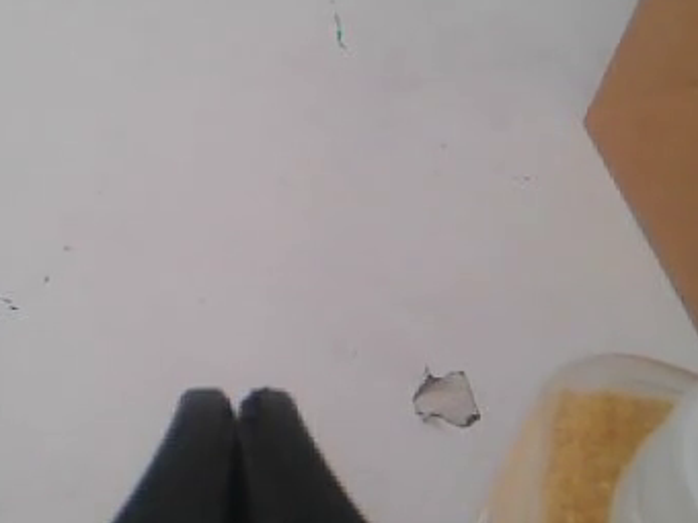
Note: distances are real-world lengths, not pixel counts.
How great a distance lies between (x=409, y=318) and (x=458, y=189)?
0.254ft

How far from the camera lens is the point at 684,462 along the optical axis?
12.2 cm

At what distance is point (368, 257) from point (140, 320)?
0.089 meters

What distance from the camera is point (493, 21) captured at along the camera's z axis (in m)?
0.508

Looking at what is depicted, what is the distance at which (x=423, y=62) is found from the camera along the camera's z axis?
0.469 m

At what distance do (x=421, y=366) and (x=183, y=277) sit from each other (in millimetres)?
84

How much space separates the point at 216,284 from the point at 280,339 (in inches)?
1.21

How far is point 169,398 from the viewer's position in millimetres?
302

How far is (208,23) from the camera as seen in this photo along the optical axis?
0.458 m

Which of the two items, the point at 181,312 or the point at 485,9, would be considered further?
the point at 485,9

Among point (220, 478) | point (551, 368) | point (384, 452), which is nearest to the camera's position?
point (220, 478)

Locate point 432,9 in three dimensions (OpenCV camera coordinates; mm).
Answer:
(41, -126, 507)

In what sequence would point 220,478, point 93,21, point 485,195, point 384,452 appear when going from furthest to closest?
point 93,21
point 485,195
point 384,452
point 220,478

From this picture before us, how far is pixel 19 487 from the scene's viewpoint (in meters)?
0.270

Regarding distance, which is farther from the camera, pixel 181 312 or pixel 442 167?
pixel 442 167

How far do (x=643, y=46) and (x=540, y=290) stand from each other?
4.23 inches

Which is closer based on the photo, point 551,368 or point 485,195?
point 551,368

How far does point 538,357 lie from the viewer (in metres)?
0.348

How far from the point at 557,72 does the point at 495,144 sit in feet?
0.242

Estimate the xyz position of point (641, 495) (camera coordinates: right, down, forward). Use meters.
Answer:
(0.034, 0.027, 0.127)

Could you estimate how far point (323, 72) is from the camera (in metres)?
0.447

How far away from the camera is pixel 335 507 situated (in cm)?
9.1

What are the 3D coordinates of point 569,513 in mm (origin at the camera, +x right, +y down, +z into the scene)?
(30, 35, 150)
